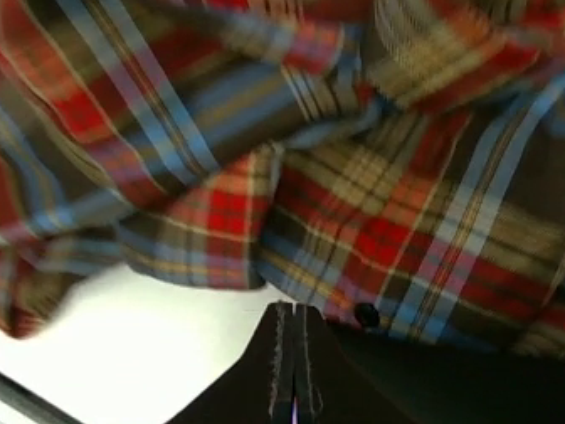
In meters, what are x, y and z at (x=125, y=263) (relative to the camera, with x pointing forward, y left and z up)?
(0.352, 0.084, -0.028)

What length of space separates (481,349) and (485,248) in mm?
43

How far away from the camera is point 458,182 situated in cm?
28.2

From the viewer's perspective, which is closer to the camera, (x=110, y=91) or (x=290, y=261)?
(x=110, y=91)

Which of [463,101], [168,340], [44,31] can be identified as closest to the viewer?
[44,31]

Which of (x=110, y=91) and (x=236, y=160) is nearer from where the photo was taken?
(x=110, y=91)

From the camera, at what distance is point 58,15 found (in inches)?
9.32

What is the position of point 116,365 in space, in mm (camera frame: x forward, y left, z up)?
(379, 95, -89)

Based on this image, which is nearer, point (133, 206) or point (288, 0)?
point (288, 0)

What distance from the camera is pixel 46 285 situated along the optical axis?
0.359 meters

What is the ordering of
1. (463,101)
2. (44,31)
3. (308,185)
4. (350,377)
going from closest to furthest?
1. (350,377)
2. (44,31)
3. (463,101)
4. (308,185)

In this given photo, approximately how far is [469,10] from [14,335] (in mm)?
296

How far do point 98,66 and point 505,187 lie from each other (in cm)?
17.0

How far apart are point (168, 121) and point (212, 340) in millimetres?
149

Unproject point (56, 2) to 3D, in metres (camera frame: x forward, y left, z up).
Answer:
(0.233, 0.079, 0.073)

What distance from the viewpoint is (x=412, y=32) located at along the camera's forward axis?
9.48 inches

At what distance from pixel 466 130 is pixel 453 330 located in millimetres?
87

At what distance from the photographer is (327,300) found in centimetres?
30.2

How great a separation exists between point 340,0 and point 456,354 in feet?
0.480

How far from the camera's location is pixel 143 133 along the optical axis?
10.83 inches

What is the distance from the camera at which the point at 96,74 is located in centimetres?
25.5

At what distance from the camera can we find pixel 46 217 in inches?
13.54

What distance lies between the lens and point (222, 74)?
27.9 centimetres
